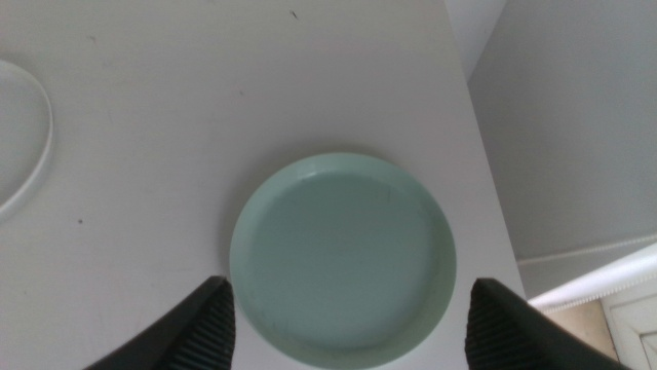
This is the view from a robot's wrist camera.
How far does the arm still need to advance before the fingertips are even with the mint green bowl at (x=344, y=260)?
Approx. 9.9 in
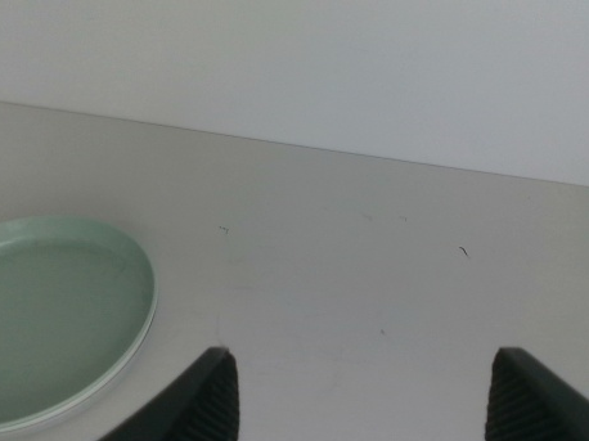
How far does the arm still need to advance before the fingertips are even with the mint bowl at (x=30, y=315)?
Approx. 11.3 in
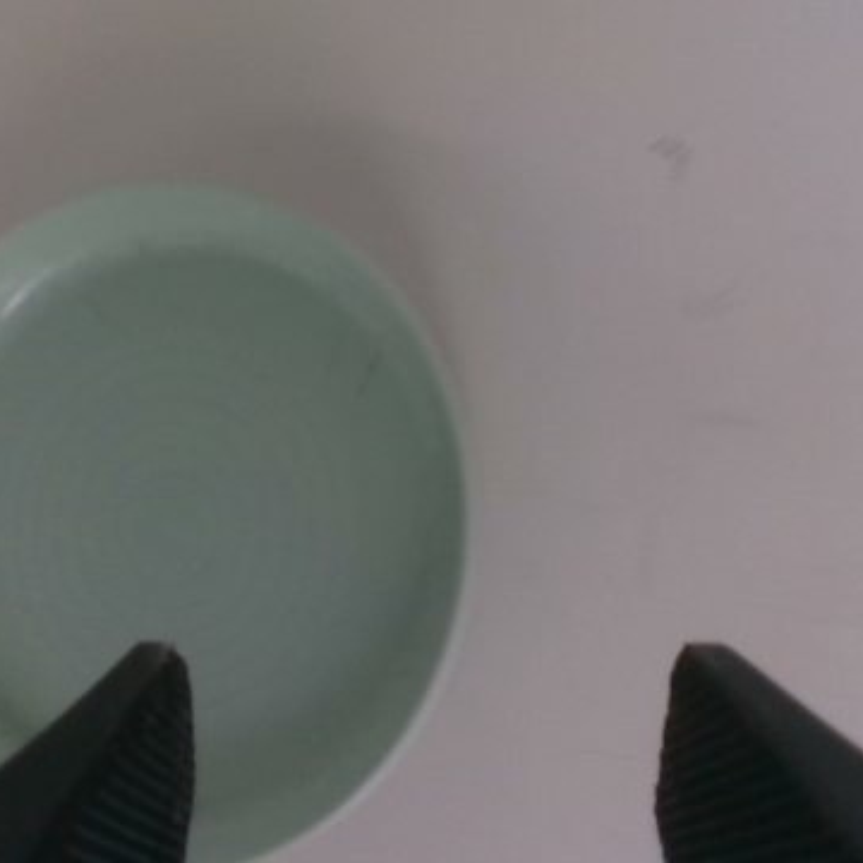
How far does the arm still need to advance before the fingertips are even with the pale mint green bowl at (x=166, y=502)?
Approx. 7.6 in
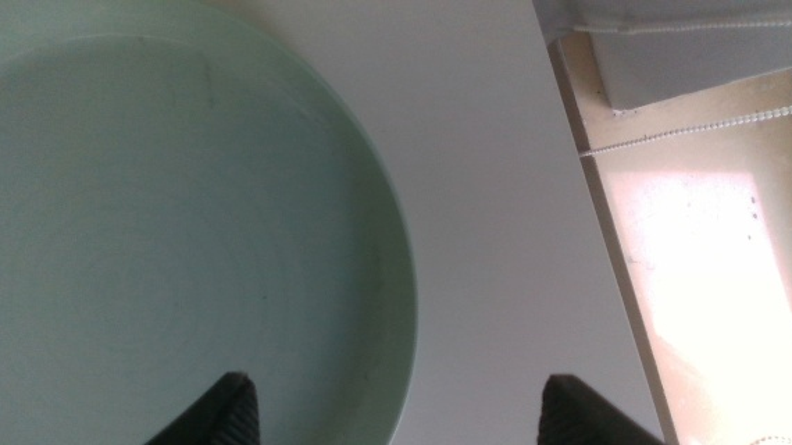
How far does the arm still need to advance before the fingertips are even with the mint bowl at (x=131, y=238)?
Approx. 3.3 in
